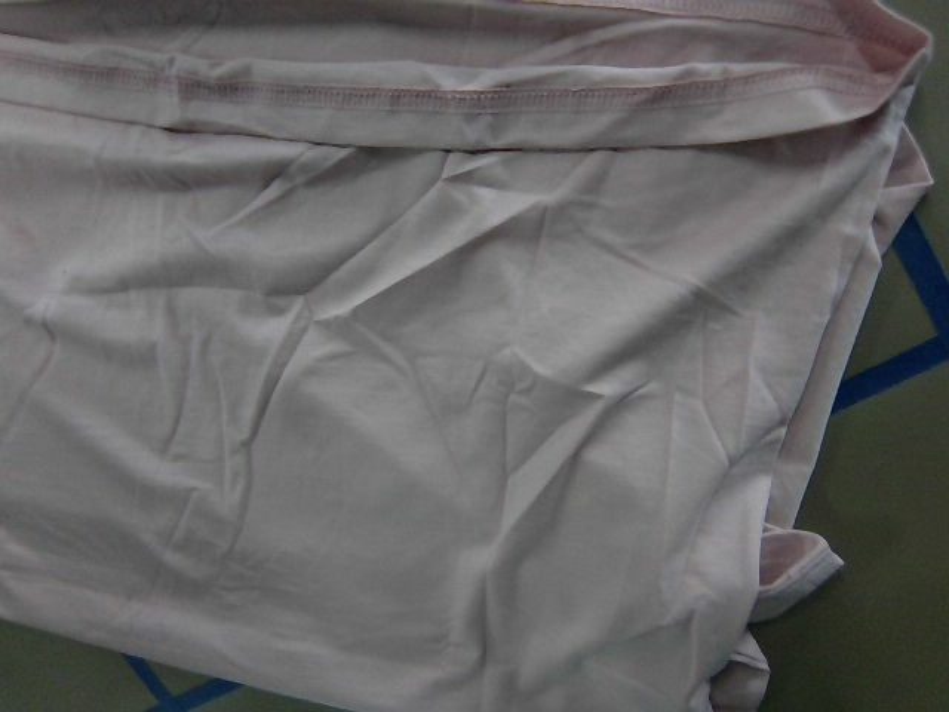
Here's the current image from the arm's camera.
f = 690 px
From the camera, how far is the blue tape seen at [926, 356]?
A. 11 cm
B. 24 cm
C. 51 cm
B
